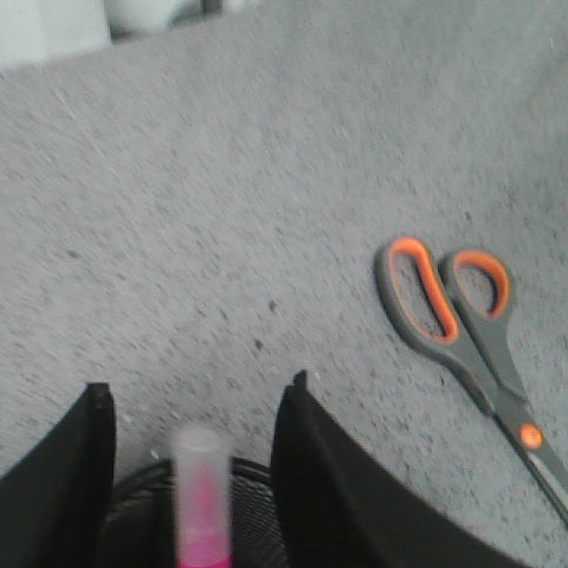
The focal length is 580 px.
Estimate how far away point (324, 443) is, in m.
0.090
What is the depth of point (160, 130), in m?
0.391
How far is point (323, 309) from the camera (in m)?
0.319
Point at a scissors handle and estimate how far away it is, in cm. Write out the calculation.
Position in the image: (451, 348)
Edges: (409, 344), (459, 318)
Span in pixels = √((459 − 409)² + (344 − 318)²) = 56 px
Physical span ≈ 3.1 cm
Depth = focal length × physical span / span in pixels = 580 × 3.1 / 56 = 32.1 cm
